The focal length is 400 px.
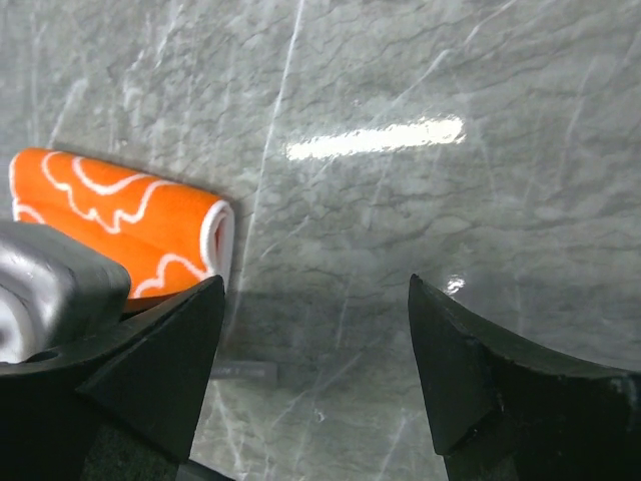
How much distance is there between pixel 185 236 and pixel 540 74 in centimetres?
20.4

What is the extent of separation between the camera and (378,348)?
20.9 cm

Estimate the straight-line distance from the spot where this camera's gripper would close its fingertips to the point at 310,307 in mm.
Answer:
82

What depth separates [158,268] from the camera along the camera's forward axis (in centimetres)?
27.3

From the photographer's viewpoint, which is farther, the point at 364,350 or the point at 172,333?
the point at 364,350

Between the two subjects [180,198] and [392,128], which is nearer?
[392,128]

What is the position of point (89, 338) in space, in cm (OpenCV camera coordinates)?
(-5.4, 2.2, 8.8)

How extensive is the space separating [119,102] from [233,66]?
0.121 meters

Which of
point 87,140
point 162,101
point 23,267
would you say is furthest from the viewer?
point 87,140

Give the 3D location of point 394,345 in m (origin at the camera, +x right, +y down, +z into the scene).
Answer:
(0.034, 0.055, 0.203)

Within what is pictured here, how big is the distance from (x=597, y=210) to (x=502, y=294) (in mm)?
49

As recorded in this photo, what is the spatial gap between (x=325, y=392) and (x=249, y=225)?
11.0 cm

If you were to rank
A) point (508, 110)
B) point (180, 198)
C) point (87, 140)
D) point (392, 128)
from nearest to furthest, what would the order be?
point (508, 110) → point (392, 128) → point (180, 198) → point (87, 140)

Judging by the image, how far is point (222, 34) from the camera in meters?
0.235

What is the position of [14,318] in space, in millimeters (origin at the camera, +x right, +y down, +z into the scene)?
(-75, 19, 93)

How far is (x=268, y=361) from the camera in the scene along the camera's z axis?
25.2 cm

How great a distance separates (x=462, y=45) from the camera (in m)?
0.166

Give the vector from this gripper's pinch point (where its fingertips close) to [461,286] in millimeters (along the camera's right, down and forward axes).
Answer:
(66, 3, 32)

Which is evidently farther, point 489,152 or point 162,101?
point 162,101

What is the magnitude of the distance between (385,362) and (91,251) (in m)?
0.150

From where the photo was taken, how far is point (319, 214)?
217mm

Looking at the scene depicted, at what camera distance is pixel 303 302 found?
0.231m

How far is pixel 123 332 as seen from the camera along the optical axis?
0.298ft

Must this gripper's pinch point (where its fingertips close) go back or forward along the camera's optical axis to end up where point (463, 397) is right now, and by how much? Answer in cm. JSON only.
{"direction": "back", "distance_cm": 6.3}

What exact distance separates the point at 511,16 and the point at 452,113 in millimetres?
42

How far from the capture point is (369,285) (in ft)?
0.676

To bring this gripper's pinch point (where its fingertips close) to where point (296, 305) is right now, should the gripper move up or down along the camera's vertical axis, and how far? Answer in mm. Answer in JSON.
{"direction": "down", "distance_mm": 21}
